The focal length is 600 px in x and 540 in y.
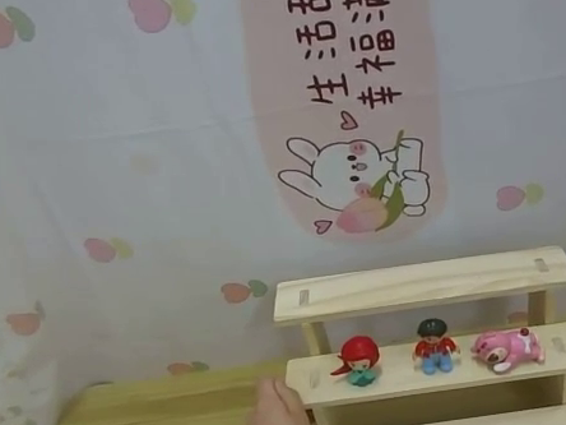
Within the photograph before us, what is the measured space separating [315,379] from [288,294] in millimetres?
98

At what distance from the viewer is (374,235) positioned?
63.7cm

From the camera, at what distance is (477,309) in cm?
71.2

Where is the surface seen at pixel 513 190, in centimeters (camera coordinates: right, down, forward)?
(23.5, -2.7, 59.0)

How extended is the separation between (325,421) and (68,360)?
0.34 m

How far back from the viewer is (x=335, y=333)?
2.474ft

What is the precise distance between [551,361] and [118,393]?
0.52m

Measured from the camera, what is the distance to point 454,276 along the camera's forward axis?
0.58 metres

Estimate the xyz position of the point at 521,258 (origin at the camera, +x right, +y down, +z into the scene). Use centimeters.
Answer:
(24.2, 5.0, 58.0)

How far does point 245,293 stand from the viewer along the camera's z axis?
0.69 metres

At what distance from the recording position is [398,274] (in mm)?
599

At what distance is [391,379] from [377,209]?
192mm

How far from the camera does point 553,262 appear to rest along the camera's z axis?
1.818ft

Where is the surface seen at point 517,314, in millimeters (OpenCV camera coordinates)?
(293, 141, 707)

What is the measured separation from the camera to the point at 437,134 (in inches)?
22.26

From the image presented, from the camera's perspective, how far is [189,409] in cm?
71.3
